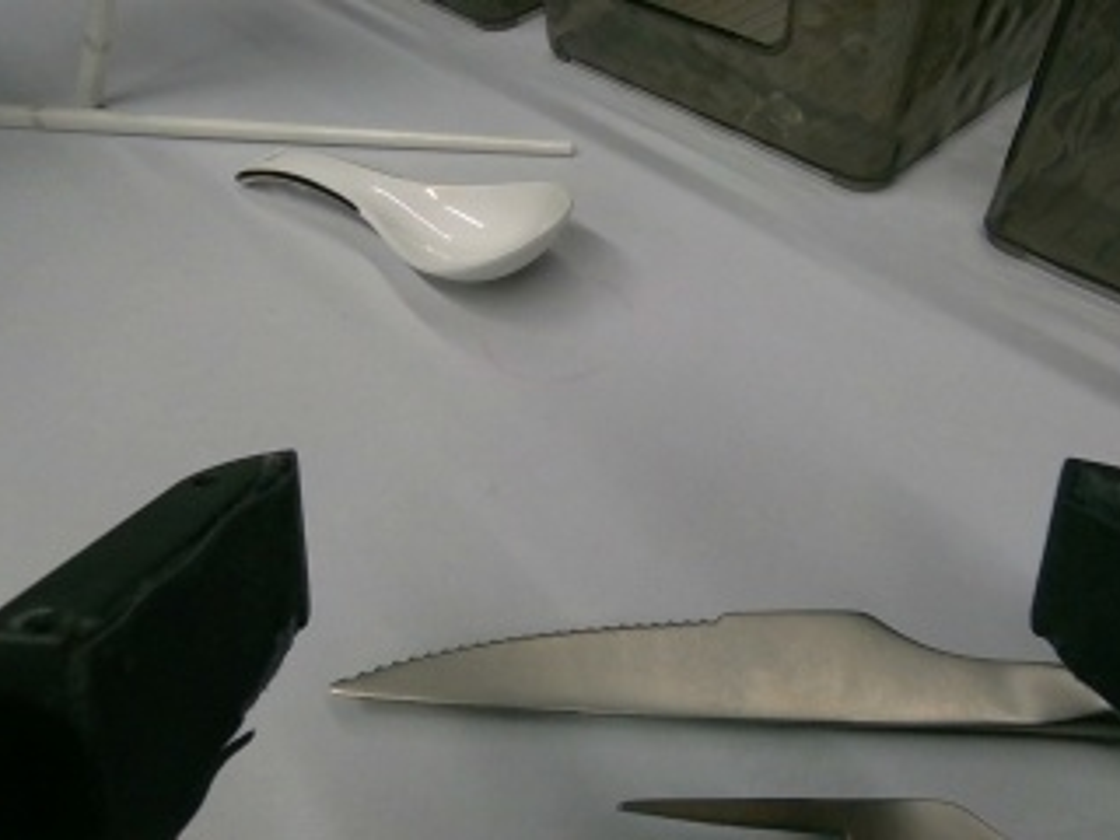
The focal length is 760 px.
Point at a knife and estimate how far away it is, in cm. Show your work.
Location: (820, 666)
Edges: (734, 717), (739, 612)
Size in pixels = sqrt((739 - 734)^2 + (717 - 612)^2) = 105 px
Real size ≈ 1.9 cm
Depth = focal length * real size / size in pixels = 760 * 1.9 / 105 = 13.8 cm
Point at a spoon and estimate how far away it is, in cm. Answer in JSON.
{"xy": [470, 232], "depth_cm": 20.5}
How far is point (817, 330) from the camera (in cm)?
18.7
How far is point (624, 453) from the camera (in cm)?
16.9
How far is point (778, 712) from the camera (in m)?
0.129
